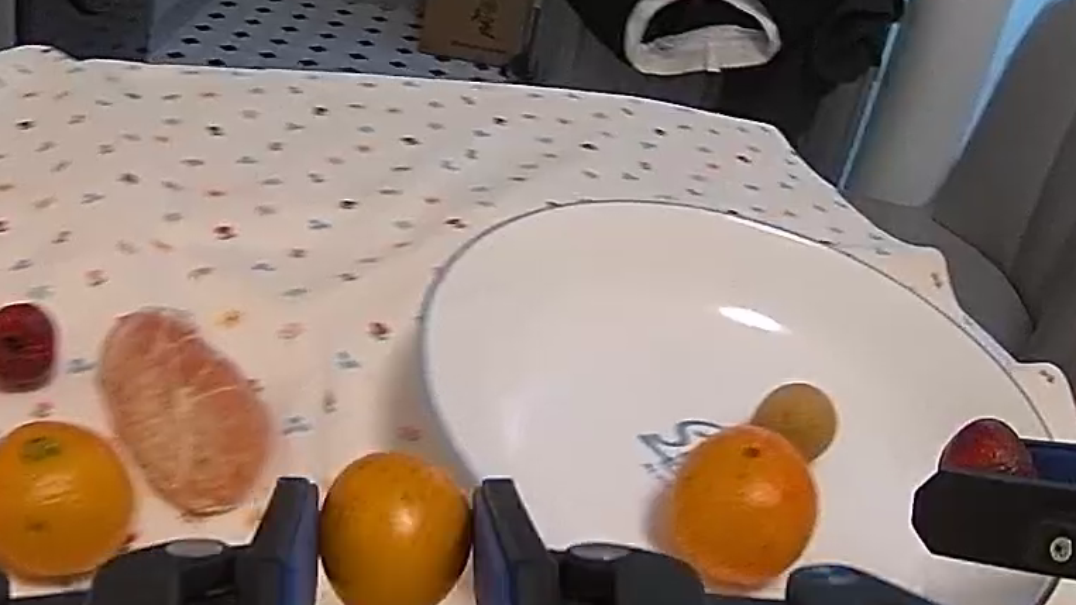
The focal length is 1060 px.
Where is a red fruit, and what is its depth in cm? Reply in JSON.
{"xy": [16, 340], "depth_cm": 29.0}
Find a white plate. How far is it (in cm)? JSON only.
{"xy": [588, 340], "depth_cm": 33.7}
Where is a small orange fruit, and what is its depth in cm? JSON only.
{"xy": [55, 499], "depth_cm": 22.9}
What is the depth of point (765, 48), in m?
1.138
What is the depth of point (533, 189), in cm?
44.9
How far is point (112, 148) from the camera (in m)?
0.414
